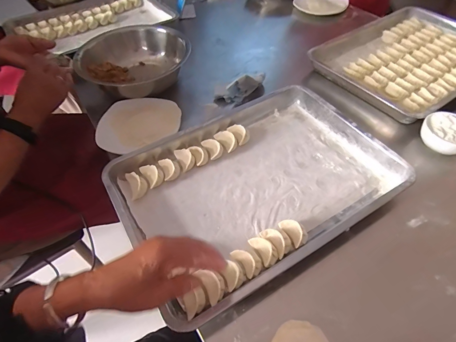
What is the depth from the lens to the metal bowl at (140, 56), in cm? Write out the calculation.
Opposite edges: (72, 59), (186, 59)
True span across the view ≈ 30.9 cm
Span in the image = 186 − 72 = 114 px
Focal length ≈ 290 px
Distance = focal length × true span / span in the image = 290 × 30.9 / 114 = 78.6 cm
